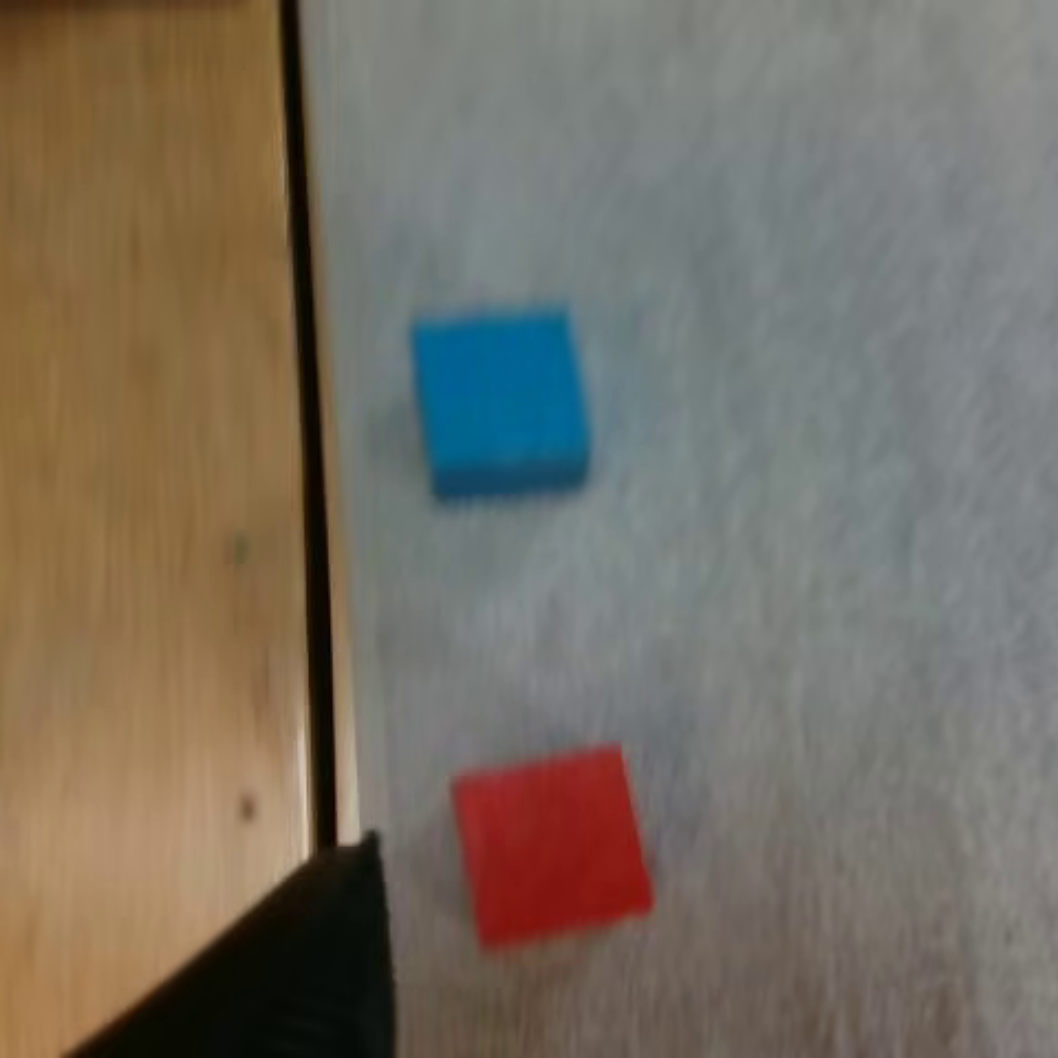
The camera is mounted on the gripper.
| the red cube at <549, 843> est. width | 40 mm |
| the blue cube at <499, 397> camera depth | 326 mm |
| estimated 3D distance, the red cube at <549, 843> to the blue cube at <499, 397> | 107 mm |
